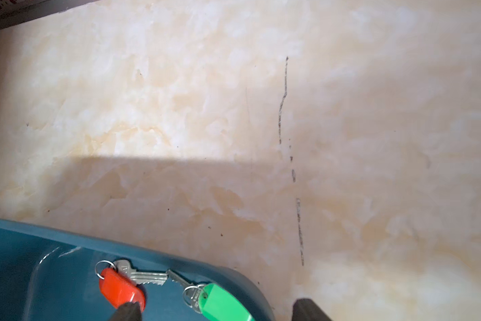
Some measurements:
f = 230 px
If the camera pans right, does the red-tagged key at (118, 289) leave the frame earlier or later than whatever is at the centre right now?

earlier

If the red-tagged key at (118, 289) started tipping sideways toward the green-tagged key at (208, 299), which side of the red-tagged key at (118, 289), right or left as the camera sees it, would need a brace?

right

